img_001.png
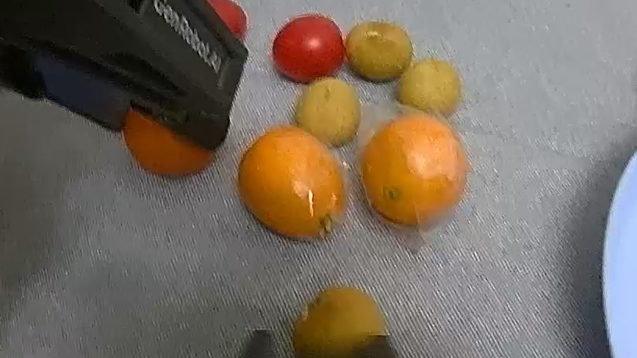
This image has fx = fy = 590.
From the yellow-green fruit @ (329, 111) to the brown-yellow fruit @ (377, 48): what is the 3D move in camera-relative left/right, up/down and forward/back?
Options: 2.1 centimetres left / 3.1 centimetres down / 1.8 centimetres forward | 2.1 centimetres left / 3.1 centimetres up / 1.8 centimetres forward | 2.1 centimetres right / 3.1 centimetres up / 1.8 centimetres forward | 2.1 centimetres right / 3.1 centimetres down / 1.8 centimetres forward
2.1 centimetres right / 3.1 centimetres up / 1.8 centimetres forward
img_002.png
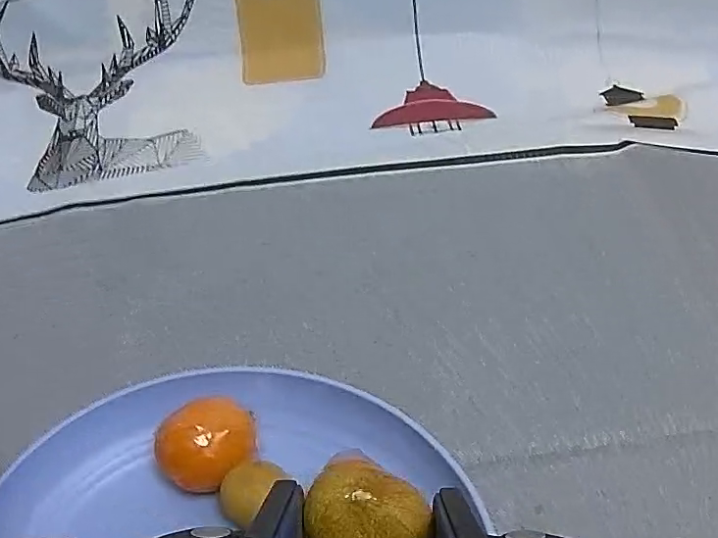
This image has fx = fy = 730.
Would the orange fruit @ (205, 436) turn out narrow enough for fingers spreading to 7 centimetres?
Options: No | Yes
Yes
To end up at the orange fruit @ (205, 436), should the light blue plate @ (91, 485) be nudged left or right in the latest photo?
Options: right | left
right
